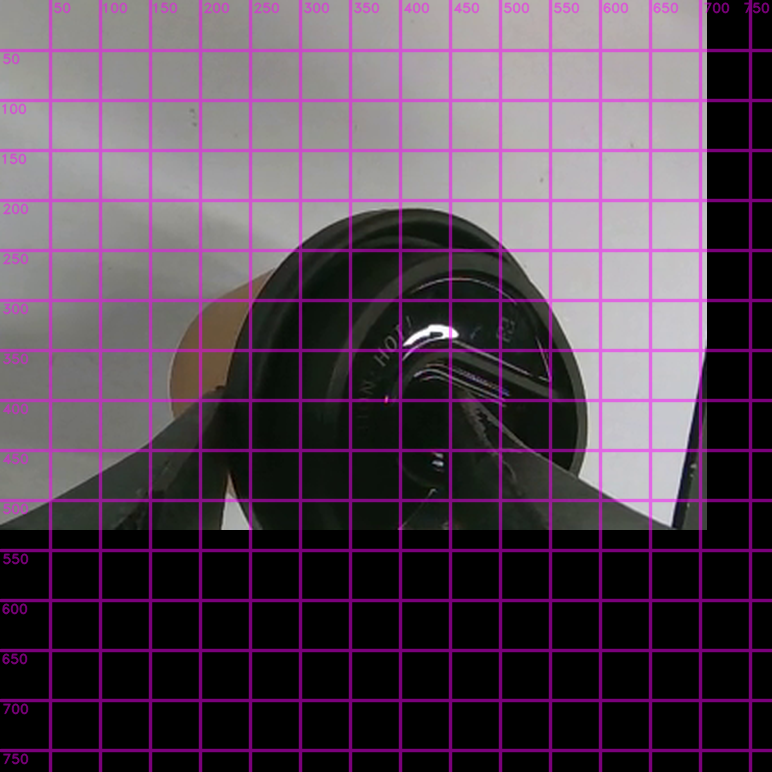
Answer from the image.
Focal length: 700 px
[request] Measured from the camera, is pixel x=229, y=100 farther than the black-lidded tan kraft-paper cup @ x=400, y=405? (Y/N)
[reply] Y.
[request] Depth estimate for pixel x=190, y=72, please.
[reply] 22.9 centimeters.
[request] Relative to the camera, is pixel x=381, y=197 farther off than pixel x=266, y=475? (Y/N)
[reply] Y.
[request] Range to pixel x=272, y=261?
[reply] 23.8 centimeters.
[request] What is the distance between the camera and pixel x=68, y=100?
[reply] 20.9 centimeters.
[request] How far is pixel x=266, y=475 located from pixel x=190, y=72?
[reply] 14.9 centimeters.
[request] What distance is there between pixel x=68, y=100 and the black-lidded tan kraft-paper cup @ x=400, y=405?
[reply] 14.2 centimeters.
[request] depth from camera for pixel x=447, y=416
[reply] 13.3 centimeters.
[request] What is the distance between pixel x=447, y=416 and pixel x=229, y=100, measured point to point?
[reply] 14.5 centimeters.
